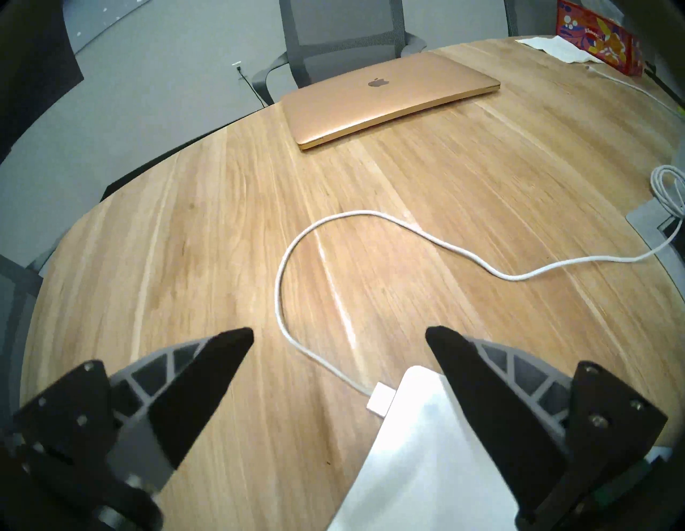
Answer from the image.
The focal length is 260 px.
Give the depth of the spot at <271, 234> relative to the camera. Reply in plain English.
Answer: Along the camera's viewing axis, the spot at <271, 234> is 262 millimeters out.
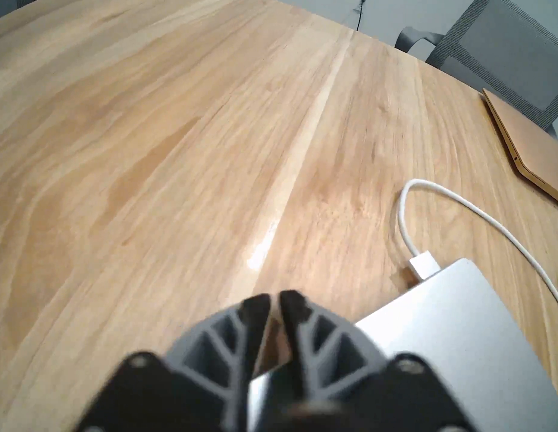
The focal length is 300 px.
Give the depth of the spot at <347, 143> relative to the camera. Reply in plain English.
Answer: Along the camera's viewing axis, the spot at <347, 143> is 212 millimeters out.
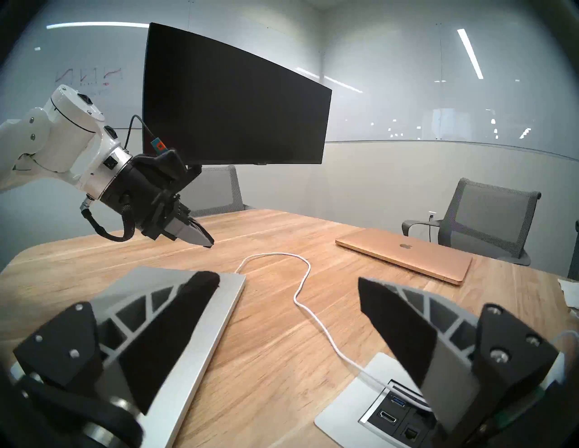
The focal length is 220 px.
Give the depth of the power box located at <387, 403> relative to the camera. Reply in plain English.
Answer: Along the camera's viewing axis, the power box located at <387, 403> is 177 millimeters out.
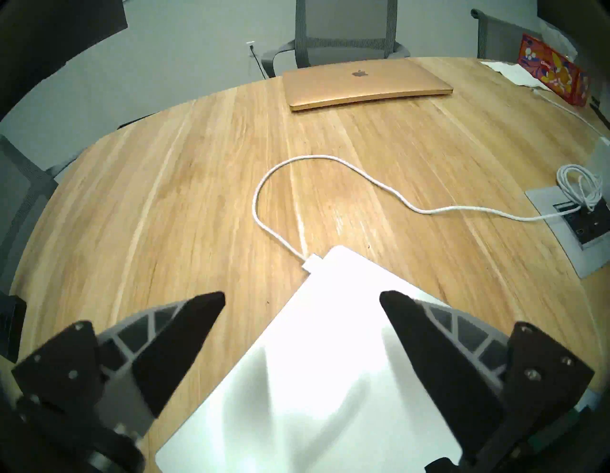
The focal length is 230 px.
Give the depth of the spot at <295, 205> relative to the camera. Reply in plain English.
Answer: Along the camera's viewing axis, the spot at <295, 205> is 260 millimeters out.
